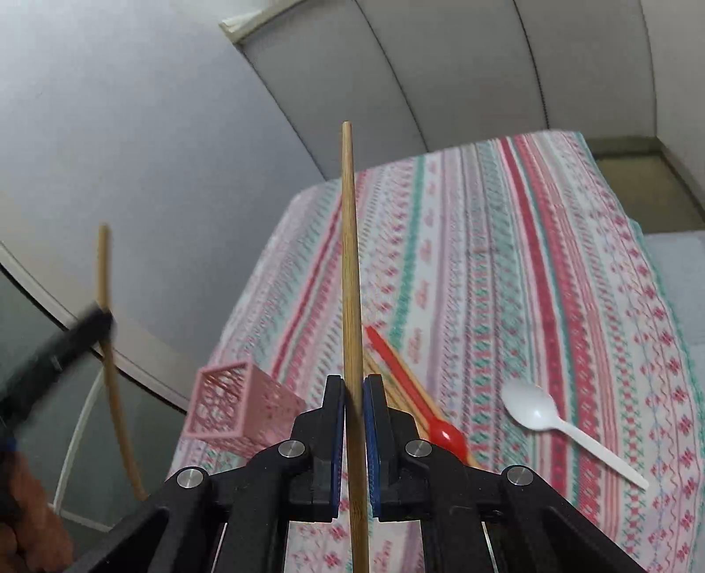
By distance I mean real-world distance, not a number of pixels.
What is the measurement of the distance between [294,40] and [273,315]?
33.42 inches

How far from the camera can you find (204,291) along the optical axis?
0.655 meters

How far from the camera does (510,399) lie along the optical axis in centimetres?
23.0

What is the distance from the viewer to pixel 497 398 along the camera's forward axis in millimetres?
242

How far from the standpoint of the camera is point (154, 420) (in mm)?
456

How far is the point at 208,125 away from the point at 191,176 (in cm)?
17.9

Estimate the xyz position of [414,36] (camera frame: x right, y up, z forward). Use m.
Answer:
(0.173, 0.726, 0.615)

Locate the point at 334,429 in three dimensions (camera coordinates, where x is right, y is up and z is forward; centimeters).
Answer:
(-0.6, -4.1, 8.4)

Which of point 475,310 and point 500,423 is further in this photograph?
point 475,310

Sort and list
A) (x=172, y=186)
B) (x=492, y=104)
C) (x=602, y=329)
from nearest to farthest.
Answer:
(x=602, y=329) → (x=172, y=186) → (x=492, y=104)

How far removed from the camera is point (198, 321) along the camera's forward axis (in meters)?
0.633

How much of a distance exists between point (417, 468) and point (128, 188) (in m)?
0.703

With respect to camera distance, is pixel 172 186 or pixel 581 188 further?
pixel 172 186

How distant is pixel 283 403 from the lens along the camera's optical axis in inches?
11.94

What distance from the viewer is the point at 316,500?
0.059 meters

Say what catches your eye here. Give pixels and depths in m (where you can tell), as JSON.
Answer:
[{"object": "pink mesh basket", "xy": [229, 405]}, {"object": "grey wall", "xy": [132, 176], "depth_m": 0.492}, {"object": "white plastic spoon", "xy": [555, 423], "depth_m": 0.196}, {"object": "red spoon", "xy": [413, 392], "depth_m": 0.283}]

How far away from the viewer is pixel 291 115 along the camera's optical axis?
91.0 centimetres

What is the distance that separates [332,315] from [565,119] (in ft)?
3.105
